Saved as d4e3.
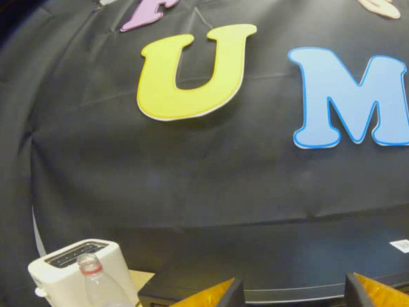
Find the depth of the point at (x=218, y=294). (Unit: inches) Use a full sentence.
The point at (x=218, y=294) has a depth from the camera of 4 inches.

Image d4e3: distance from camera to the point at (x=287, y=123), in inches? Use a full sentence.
From the look of it, the point at (x=287, y=123) is 19 inches from the camera.

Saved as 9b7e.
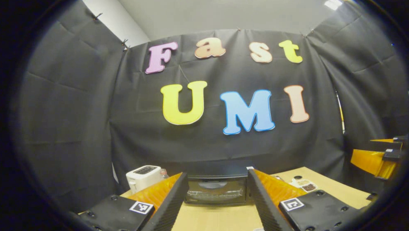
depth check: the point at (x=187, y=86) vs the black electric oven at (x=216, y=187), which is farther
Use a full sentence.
When the point at (x=187, y=86) and the black electric oven at (x=216, y=187) are compared by camera distance, the farther is the point at (x=187, y=86).

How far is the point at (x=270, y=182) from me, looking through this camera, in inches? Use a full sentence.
The picture puts the point at (x=270, y=182) at a depth of 4 inches.

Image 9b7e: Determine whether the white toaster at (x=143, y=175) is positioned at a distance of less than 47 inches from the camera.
yes

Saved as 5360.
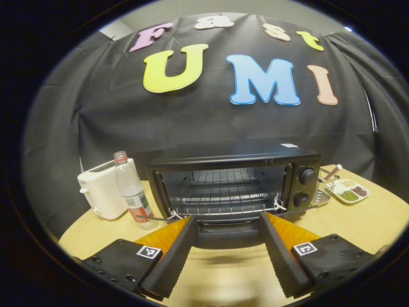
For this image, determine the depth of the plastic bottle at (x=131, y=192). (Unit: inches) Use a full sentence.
The plastic bottle at (x=131, y=192) is at a depth of 11 inches.

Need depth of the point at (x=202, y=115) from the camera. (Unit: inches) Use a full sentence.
Measured from the camera, the point at (x=202, y=115) is 22 inches away.

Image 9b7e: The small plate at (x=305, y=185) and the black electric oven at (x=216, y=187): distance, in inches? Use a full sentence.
The straight-line distance between the small plate at (x=305, y=185) and the black electric oven at (x=216, y=187) is 19 inches.

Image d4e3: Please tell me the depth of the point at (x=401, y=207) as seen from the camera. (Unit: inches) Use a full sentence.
The depth of the point at (x=401, y=207) is 15 inches.

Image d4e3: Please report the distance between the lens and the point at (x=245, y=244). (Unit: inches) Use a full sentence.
The camera depth at the point at (x=245, y=244) is 12 inches.

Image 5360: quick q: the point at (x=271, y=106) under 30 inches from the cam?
yes

